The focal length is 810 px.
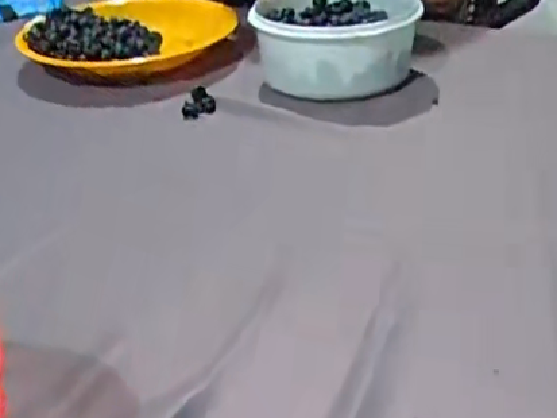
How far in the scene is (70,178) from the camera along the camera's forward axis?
1211 mm

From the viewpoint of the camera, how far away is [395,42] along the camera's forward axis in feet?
2.46

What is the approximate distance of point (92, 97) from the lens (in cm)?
84.4

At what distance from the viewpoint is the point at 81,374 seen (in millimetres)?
458

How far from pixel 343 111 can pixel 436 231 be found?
233mm

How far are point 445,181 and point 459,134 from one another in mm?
79

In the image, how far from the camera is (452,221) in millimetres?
937

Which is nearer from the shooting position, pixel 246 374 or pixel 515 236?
pixel 246 374

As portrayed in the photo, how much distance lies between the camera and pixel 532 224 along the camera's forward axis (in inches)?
36.51

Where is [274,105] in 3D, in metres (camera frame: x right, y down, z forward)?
(-0.004, -0.097, 0.765)

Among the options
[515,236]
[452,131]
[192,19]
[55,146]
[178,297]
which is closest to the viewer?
[452,131]

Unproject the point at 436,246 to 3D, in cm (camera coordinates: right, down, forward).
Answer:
(17.9, 4.2, 95.9)

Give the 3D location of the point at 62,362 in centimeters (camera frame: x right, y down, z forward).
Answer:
(-12.7, 9.0, 47.3)

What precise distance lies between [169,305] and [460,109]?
0.70 m

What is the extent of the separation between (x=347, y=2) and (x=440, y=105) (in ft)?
0.44

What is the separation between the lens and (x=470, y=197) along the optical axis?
2.968 ft

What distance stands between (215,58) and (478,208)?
12.95 inches

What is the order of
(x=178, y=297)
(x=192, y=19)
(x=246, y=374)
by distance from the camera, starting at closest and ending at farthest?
1. (x=246, y=374)
2. (x=192, y=19)
3. (x=178, y=297)

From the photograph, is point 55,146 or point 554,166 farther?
point 55,146

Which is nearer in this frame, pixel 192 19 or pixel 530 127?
pixel 530 127

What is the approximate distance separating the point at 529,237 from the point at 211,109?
393 mm

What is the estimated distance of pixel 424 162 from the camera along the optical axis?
864mm

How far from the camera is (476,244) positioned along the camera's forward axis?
949mm
